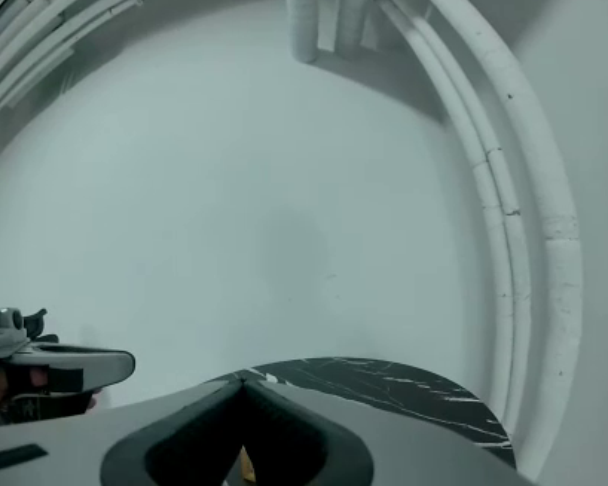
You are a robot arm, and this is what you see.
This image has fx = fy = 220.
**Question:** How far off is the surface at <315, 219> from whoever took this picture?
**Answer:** Looks like 84.0 centimeters.

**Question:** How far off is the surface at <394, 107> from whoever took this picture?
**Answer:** Looks like 91.6 centimeters.

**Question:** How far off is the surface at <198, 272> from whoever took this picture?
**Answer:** Looks like 79.7 centimeters.

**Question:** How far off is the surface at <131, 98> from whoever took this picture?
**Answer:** Looks like 92.2 centimeters.

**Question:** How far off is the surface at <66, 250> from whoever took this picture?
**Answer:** Looks like 78.3 centimeters.

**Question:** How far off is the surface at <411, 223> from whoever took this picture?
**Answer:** Looks like 84.4 centimeters.

